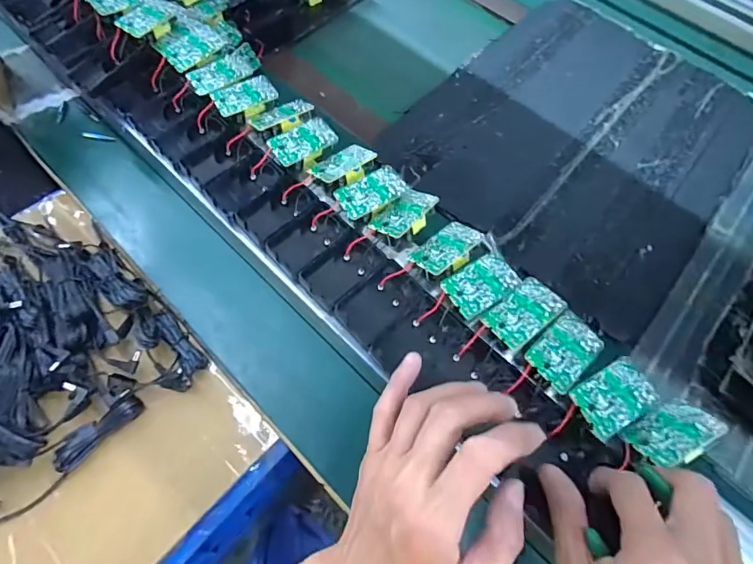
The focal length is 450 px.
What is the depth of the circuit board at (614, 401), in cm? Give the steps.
Edge pixels: (584, 418), (644, 375)
Physical size ≈ 5.6 cm
Apparent size = √((644 − 584)² + (418 − 375)²) = 74 px
Depth = focal length × physical size / apparent size = 450 × 5.6 / 74 = 34.1 cm
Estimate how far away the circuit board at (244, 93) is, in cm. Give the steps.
Edge pixels: (217, 109), (274, 86)
Physical size ≈ 6.5 cm
Apparent size = √((274 − 217)² + (109 − 86)²) = 61 px
Depth = focal length × physical size / apparent size = 450 × 6.5 / 61 = 48.0 cm
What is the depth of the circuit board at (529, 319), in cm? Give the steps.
Edge pixels: (496, 337), (550, 290)
Physical size ≈ 5.9 cm
Apparent size = √((550 − 496)² + (337 − 290)²) = 72 px
Depth = focal length × physical size / apparent size = 450 × 5.9 / 72 = 36.9 cm
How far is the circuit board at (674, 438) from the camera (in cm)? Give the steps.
Edge pixels: (620, 435), (728, 428)
Physical size ≈ 7.8 cm
Apparent size = √((728 − 620)² + (435 − 428)²) = 108 px
Depth = focal length × physical size / apparent size = 450 × 7.8 / 108 = 32.5 cm
